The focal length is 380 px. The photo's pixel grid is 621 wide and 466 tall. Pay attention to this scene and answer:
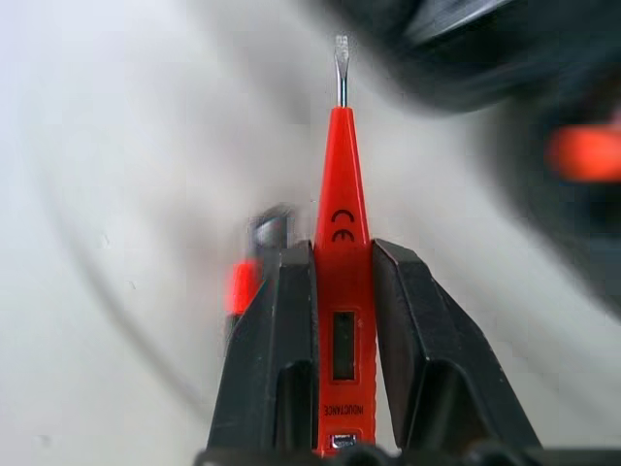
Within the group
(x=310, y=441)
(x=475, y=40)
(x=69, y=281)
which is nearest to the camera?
(x=310, y=441)

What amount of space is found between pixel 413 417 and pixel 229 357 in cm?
3.3

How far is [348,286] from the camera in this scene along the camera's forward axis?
93 millimetres

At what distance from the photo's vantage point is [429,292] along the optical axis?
0.071 metres

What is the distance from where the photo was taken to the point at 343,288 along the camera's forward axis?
0.093m

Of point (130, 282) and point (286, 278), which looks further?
point (130, 282)

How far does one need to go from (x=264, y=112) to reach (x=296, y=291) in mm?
101

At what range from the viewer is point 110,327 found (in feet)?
0.504

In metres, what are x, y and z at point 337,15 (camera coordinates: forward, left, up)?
(0.142, -0.008, 0.082)

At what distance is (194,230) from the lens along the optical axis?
156mm

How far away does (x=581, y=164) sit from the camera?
0.127 meters

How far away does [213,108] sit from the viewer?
154 millimetres

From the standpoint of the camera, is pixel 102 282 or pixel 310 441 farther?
pixel 102 282

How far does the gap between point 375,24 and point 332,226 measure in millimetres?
87

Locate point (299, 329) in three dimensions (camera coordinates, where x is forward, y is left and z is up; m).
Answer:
(0.064, 0.002, -0.016)

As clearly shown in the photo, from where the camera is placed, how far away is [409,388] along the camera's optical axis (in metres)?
0.064

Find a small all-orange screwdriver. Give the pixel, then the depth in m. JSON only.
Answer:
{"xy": [342, 243], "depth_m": 0.094}

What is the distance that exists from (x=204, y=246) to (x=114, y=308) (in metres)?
0.045
